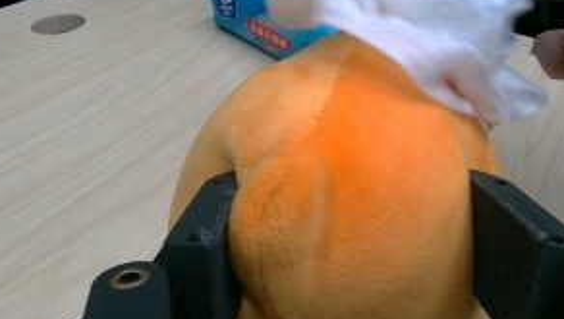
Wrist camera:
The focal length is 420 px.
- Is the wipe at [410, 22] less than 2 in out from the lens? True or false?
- false
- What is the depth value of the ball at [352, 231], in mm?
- Around 78 mm.
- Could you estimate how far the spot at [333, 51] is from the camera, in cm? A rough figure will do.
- The depth is 10 cm.
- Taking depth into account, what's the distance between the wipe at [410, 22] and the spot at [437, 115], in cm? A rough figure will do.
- Looks like 3 cm.
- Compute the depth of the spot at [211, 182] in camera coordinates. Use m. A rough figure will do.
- Estimated at 0.09 m.
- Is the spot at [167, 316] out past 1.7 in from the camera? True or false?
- true
